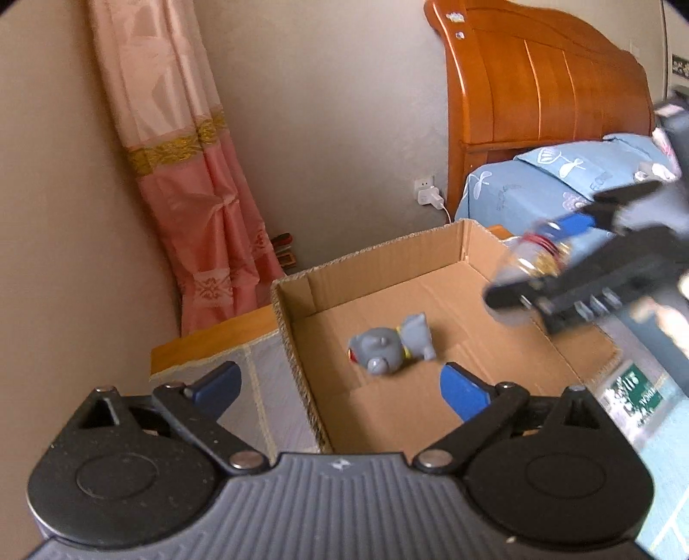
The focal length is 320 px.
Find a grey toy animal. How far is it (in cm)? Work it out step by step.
Position in the image: (381, 349)
Opposite edges: (384, 327), (397, 369)
Apparent size = sqrt((397 - 384)^2 + (369 - 327)^2) = 44 px
True size ≈ 3.7 cm
Distance = focal length * true size / apparent size = 320 * 3.7 / 44 = 26.9 cm
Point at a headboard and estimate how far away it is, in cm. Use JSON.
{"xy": [532, 76], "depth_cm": 78.5}
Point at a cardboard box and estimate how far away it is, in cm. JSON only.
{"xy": [439, 271], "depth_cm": 39.0}
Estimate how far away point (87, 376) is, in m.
0.270
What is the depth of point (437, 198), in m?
1.090
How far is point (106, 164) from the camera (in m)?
0.430
